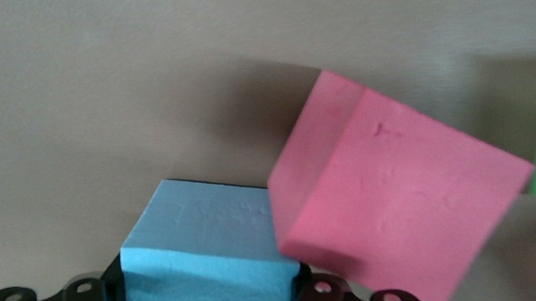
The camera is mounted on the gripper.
- What's the camera's distance to the light blue block at (207,274)? Report lengths in cm. Return JSON.
- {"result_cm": 12.4}
- How distant is the pink block at (389,199) from the light blue block at (207,274)? Report lengths in cm. Return JSON.
- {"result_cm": 6.5}
- What would you say the width of the pink block at (389,199) is? Report lengths in cm. Return JSON.
- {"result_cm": 8.2}
- Looking at this photo, what's the depth of the pink block at (389,199)? Report lengths in cm. Return JSON.
- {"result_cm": 11.7}
